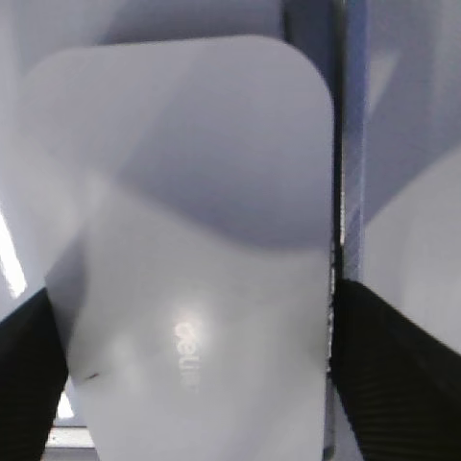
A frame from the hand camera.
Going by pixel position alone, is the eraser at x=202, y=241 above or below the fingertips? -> above
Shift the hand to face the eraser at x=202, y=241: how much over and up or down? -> 0.000 meters right / 0.030 meters up
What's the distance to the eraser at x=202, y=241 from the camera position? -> about 0.093 meters
